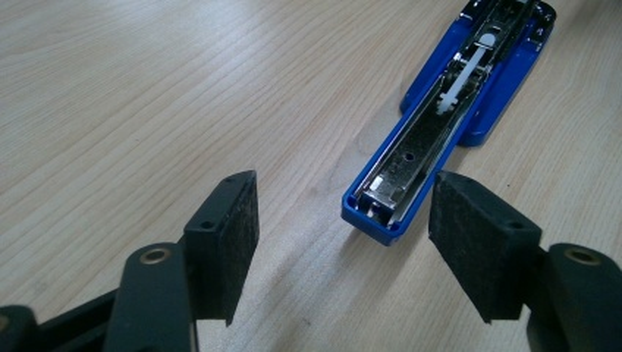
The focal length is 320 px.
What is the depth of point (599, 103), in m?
0.186
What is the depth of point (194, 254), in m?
0.069
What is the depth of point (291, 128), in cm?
18.0
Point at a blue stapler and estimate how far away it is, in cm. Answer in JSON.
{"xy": [476, 69], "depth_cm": 15.9}
